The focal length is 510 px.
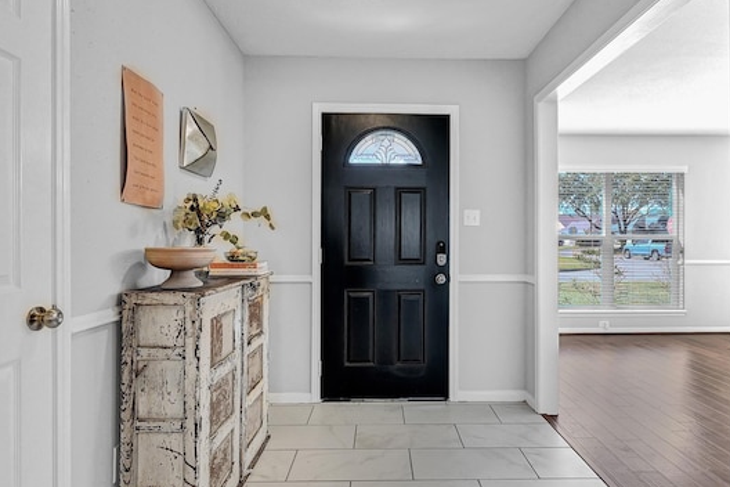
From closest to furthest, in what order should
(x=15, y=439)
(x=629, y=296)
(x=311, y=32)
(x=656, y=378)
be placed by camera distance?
(x=15, y=439), (x=311, y=32), (x=656, y=378), (x=629, y=296)

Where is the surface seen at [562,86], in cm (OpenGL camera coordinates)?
(118, 94, -299)

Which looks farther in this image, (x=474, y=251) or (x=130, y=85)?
(x=474, y=251)

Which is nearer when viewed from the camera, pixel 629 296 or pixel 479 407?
pixel 479 407

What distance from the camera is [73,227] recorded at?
1.65 m

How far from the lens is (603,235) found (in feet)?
20.4

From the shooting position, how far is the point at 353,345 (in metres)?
3.66

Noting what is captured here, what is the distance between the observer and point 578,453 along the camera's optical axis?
2.70m

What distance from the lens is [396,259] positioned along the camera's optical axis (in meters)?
3.63

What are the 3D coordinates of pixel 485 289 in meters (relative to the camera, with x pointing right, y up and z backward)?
(0.88, -0.34, -3.64)

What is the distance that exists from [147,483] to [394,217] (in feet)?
7.43

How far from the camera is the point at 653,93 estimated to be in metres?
4.48

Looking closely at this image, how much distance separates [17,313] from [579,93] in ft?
14.9

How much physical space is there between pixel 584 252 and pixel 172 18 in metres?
5.40

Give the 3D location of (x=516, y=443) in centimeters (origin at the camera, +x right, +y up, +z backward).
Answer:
(86, -114, -285)

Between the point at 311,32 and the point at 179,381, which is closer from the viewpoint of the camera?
the point at 179,381

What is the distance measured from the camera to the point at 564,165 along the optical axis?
20.3ft

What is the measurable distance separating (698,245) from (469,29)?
4723 millimetres

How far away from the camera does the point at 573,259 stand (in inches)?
246

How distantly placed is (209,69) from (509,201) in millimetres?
2152

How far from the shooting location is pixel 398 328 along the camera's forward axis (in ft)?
12.0

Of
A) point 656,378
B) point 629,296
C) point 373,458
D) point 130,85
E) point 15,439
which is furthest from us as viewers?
point 629,296

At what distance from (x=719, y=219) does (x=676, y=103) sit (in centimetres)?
217
